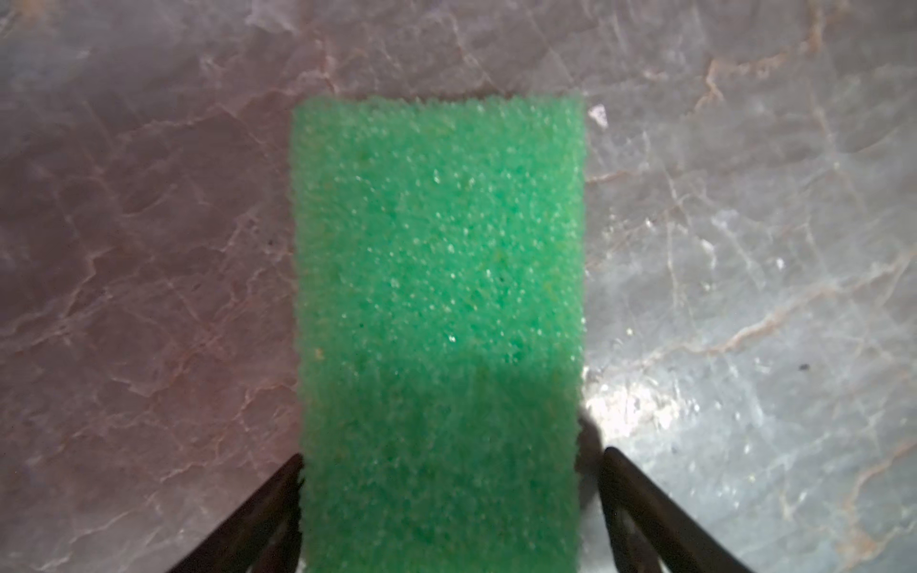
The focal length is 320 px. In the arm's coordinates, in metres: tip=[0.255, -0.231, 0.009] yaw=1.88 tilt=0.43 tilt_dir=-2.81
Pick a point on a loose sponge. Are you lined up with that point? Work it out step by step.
Loose sponge: pixel (440, 298)
Spot straight below the gripper: (452, 463)
Error right in the image ~ -0.003 m
Error up in the image ~ 0.047 m
Image right, in the arm's axes = (cos(yaw), sin(yaw)) = (cos(1.88), sin(1.88)) = (-0.304, 0.953)
Image up, in the arm's axes = (-sin(yaw), cos(yaw)) = (-0.953, -0.304)
Move = error right * image right + error up * image up = -0.003 * (-0.304, 0.953) + 0.047 * (-0.953, -0.304) = (-0.044, -0.017) m
New position = tip + move = (0.255, -0.231) + (-0.044, -0.017) = (0.211, -0.248) m
Length of the move = sqrt((-0.044)**2 + (-0.017)**2) = 0.047 m
Lined up (within 0.02 m)? 0.047 >= 0.02, so no
